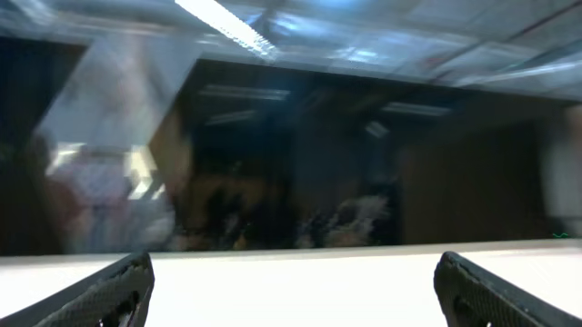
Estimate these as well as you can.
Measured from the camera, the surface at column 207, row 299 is 0.55 m away.
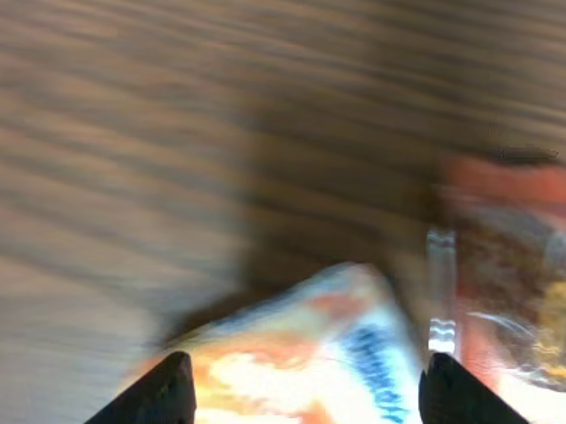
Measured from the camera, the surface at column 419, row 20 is 0.14 m away.
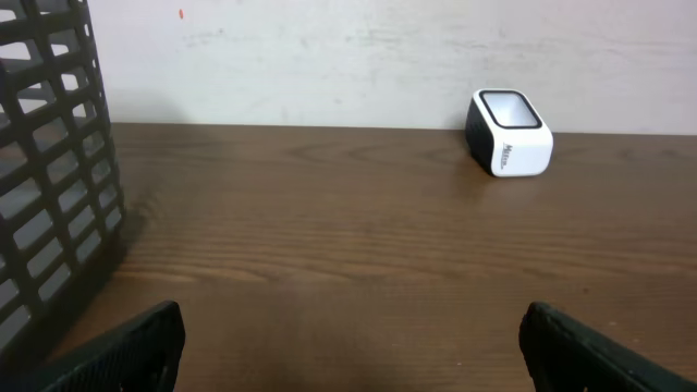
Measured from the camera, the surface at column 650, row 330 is 0.29 m away.
